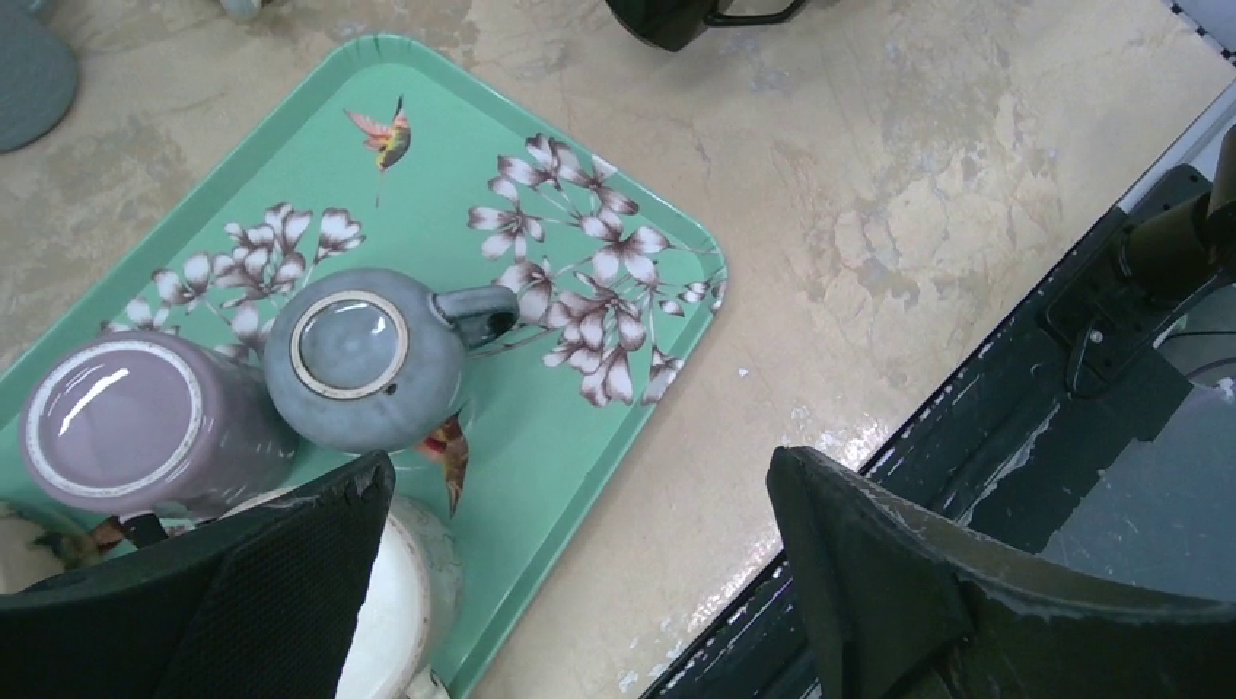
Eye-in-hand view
**Depth comparison between the tray and the purple mug: which is farther? Answer in a sentence.**
The farther one is the tray.

**Determine the physical width of the purple mug. Answer in a sentence.**
That'd be about 8.0 cm.

**How far are the purple mug seen at x=156, y=436 and the tray seen at x=500, y=195 from each other? Answer in a sentence.**
It's about 23.6 cm.

